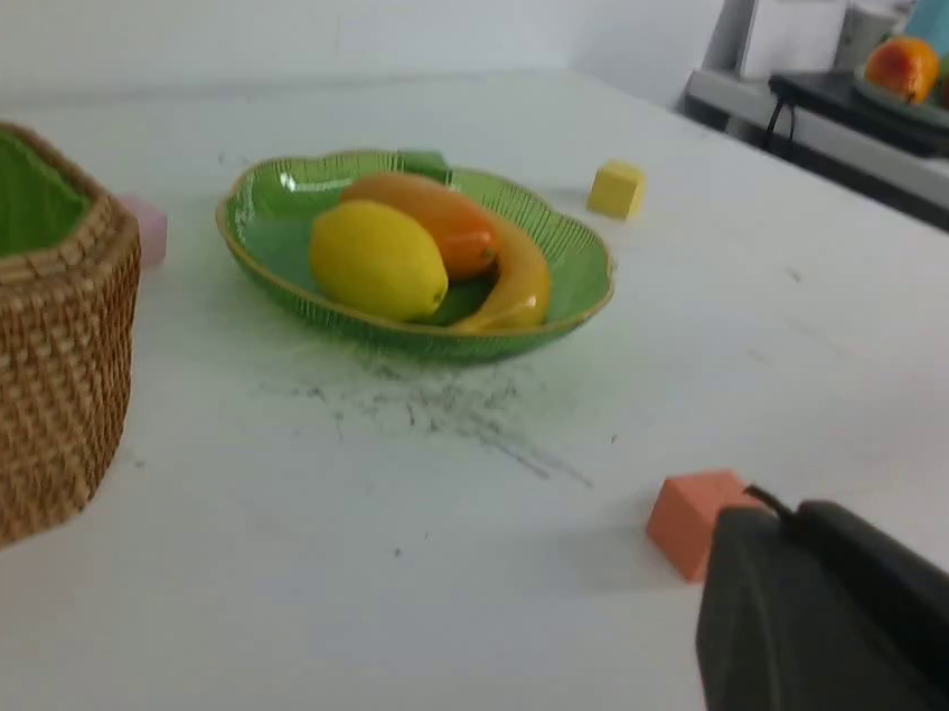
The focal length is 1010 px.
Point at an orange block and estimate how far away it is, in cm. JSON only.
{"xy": [695, 495], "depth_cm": 45.4}
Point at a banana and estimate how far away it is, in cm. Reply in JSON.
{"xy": [516, 305], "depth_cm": 57.1}
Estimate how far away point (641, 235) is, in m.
0.799
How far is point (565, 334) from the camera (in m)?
0.573
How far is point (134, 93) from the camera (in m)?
0.857
